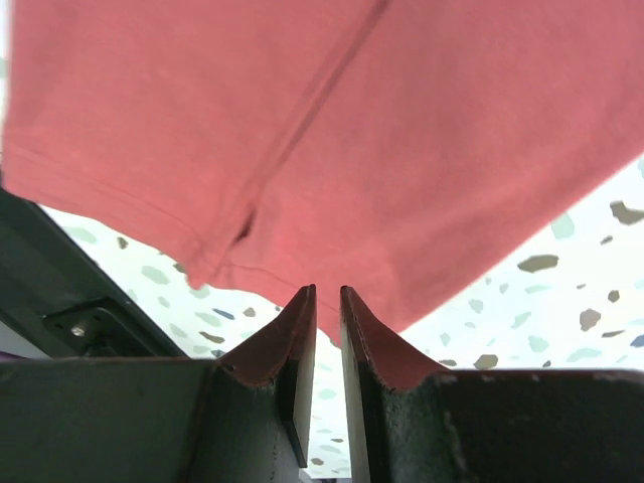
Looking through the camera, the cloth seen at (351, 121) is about 18 centimeters away.
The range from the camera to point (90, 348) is 31 centimeters.
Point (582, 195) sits 19 centimeters from the camera.
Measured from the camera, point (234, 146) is 19 centimeters away.
